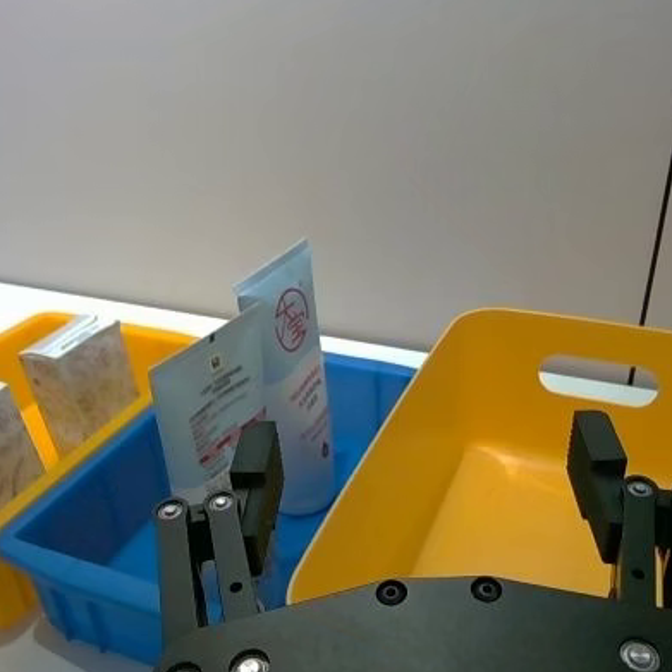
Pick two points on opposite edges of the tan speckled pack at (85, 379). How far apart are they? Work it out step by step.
Real span: about 6.7 cm
Edges: (36, 401), (130, 360)
Apparent span = sqrt((130 - 36)^2 + (401 - 360)^2) = 103 px
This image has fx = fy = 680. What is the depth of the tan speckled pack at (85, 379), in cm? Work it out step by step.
Depth = focal length * real span / apparent span = 680 * 6.7 / 103 = 44.2 cm
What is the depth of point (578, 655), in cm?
10.9
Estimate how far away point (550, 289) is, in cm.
59.7
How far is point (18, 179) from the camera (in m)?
0.716
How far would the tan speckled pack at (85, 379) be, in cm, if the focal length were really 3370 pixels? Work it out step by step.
Depth = focal length * real span / apparent span = 3370 * 6.7 / 103 = 219.2 cm
